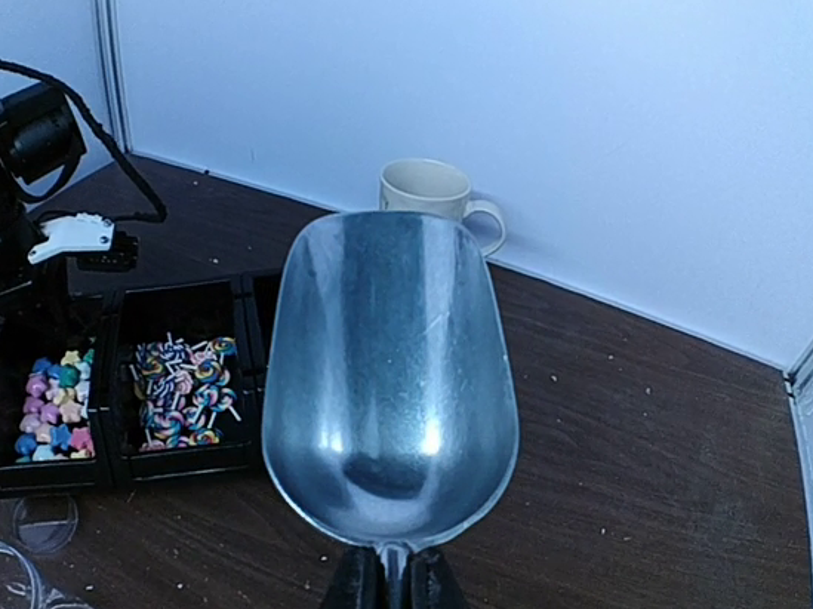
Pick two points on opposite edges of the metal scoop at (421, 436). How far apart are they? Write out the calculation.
True span ≈ 5.7 cm
Edges: (264, 417), (517, 449)
Span in pixels = sqrt((517 - 264)^2 + (449 - 417)^2) = 255 px
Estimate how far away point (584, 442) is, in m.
0.434
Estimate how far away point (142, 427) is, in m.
0.366
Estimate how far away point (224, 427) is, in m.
0.383
